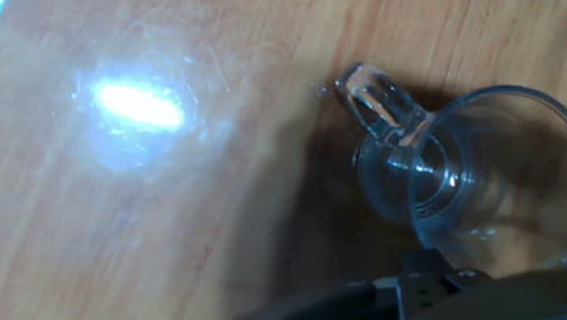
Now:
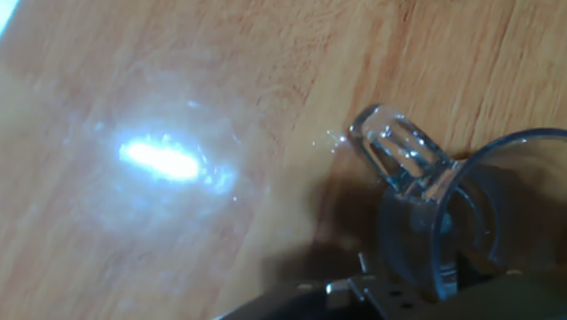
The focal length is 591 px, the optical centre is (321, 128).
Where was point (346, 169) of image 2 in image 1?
[330, 117]
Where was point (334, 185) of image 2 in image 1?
[319, 131]
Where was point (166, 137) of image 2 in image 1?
[167, 90]
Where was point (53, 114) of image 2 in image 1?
[59, 71]
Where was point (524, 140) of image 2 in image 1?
[488, 95]
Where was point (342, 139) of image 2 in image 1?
[324, 90]
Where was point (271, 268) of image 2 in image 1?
[266, 208]
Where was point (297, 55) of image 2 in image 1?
[285, 13]
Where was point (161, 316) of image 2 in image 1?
[168, 250]
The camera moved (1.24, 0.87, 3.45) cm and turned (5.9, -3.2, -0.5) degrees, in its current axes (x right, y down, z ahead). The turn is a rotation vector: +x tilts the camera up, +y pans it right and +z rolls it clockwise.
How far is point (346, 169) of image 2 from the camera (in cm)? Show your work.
In image 1: (330, 117)
Lens distortion: small
Without the rotation = (330, 117) rotated by (-5.9, 3.2, 0.5) degrees = (363, 178)
Disparity in x = 363 - 346 = 17 px
Pixels from centre = 363 - 321 = 42 px
Depth = (focal length * move right - pixels from centre * move ahead) / disparity = (591 * 1.24 - 42 * 3.45) / 17 = (732.84 - 144.9) / 17 = 587.94 / 17 = 34.6 cm
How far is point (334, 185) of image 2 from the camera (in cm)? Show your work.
In image 1: (319, 131)
Lens distortion: small
Without the rotation = (319, 131) rotated by (-5.9, 3.2, 0.5) degrees = (352, 192)
Disparity in x = 352 - 334 = 18 px
Pixels from centre = 352 - 321 = 31 px
Depth = (focal length * move right - pixels from centre * move ahead) / disparity = (591 * 1.24 - 31 * 3.45) / 18 = (732.84 - 106.95) / 18 = 625.89 / 18 = 34.8 cm
